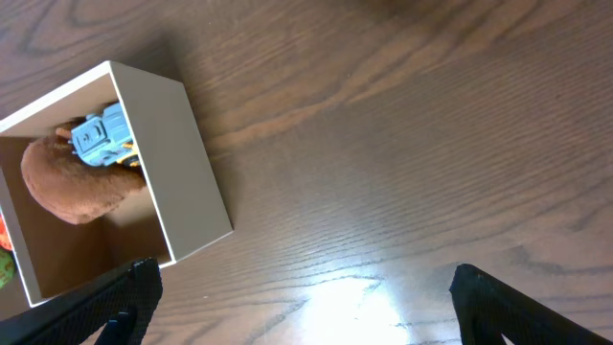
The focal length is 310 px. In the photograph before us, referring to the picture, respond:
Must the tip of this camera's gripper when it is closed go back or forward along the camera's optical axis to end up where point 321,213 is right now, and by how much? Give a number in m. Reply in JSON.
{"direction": "forward", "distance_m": 0.236}

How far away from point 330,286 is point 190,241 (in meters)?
0.15

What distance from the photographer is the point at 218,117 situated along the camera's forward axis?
0.35m

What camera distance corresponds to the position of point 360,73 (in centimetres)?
31.1

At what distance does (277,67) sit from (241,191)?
0.14 meters

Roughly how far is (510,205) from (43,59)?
586 millimetres

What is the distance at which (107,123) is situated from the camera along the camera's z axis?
31.2 centimetres

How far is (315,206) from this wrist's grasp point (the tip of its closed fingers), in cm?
23.8

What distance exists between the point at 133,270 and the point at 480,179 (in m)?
0.29

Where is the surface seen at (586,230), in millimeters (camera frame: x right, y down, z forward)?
(247, 52, 269)

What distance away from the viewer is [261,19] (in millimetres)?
335

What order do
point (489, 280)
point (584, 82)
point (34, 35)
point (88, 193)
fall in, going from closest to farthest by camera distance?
point (489, 280) → point (584, 82) → point (88, 193) → point (34, 35)

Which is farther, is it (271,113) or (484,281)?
(271,113)

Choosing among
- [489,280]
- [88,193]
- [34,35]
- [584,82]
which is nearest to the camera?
[489,280]

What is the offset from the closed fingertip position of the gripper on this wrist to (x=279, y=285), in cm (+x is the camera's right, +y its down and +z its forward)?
(-2.7, 9.3, 25.4)

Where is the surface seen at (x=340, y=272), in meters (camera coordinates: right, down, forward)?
(0.039, 0.108, 0.329)

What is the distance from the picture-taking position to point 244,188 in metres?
0.35

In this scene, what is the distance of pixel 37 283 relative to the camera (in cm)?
32.3

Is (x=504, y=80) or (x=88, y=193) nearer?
(x=504, y=80)

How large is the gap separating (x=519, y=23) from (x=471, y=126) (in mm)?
98

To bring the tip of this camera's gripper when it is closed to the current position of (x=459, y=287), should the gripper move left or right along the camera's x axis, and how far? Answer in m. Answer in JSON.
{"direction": "right", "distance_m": 0.047}

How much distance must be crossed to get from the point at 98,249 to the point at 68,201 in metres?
0.10

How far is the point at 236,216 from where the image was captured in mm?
357

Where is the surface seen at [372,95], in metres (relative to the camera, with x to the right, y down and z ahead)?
(0.068, -0.076, 0.310)

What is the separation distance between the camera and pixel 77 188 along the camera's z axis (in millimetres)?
323

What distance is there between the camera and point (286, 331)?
1.148 ft

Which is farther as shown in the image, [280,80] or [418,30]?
[280,80]
